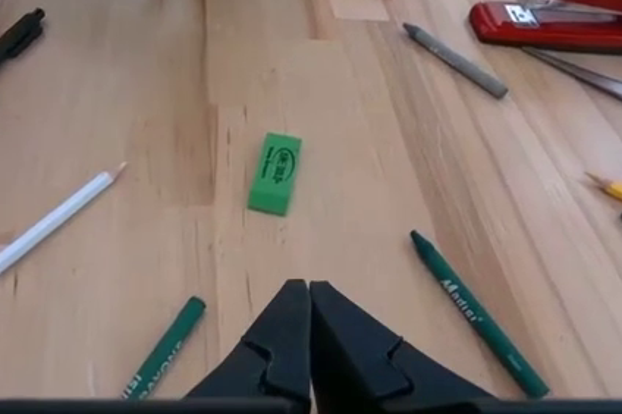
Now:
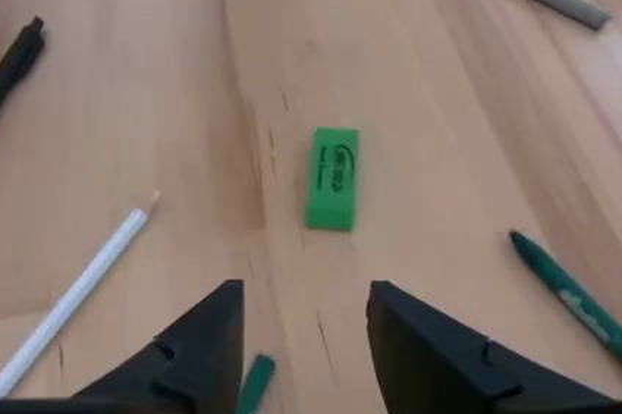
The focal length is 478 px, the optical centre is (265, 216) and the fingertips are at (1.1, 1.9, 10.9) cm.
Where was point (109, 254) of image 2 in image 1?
[72, 205]
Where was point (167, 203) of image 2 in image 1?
[131, 172]
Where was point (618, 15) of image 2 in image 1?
[515, 91]
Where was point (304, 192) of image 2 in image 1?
[250, 179]
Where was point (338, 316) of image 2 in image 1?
[263, 275]
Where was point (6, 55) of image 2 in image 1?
[4, 34]
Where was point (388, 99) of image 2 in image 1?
[329, 121]
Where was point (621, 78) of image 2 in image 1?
[512, 138]
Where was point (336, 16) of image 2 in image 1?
[298, 53]
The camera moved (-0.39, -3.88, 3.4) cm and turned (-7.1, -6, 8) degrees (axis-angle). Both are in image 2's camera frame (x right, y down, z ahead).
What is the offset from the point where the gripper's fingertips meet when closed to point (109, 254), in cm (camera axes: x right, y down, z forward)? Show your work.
Same point in image 1: (72, 205)
Lens distortion: small
With the camera's turn undone = (72, 205) rotated by (7.1, 6, -8) degrees = (123, 170)
Parallax in y = 170 - 254 = -84 px
Pixels from centre = 170 - 216 = -46 px
Depth = (focal length × move down - pixels from centre × move ahead) / parallax = (478 × (-3.88) - (-46) × 3.4) / (-84) = (-1854.64 - (-156.4)) / (-84) = -1698.24 / (-84) = 20.2 cm
Right of the camera = (x - centre x) × depth / focal length = (109 - 265) × 20.2 / 478 = -6.6 cm
Down from the camera = (y - centre y) × depth / focal length = (254 - 216) × 20.2 / 478 = 1.6 cm
Offset = (right, down, depth) - fingertips = (-6.6, 1.6, 20.2) - (1.1, 1.9, 10.9) = (-7.7, -0.3, 9.3) cm
Would the fingertips close on that exact spot? no
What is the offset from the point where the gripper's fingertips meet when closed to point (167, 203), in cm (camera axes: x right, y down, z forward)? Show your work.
Same point in image 1: (131, 172)
Lens distortion: small
With the camera's turn undone = (131, 172) rotated by (7.1, 6, -8) degrees = (173, 129)
Parallax in y = 129 - 203 = -74 px
Pixels from centre = 129 - 216 = -87 px
Depth = (focal length × move down - pixels from centre × move ahead) / parallax = (478 × (-3.88) - (-87) × 3.4) / (-74) = (-1854.64 - (-295.8)) / (-74) = -1558.84 / (-74) = 21.1 cm
Right of the camera = (x - centre x) × depth / focal length = (167 - 265) × 21.1 / 478 = -4.3 cm
Down from the camera = (y - centre y) × depth / focal length = (203 - 216) × 21.1 / 478 = -0.6 cm
Offset = (right, down, depth) - fingertips = (-4.3, -0.6, 21.1) - (1.1, 1.9, 10.9) = (-5.4, -2.5, 10.2) cm
Would the fingertips close on that exact spot? no
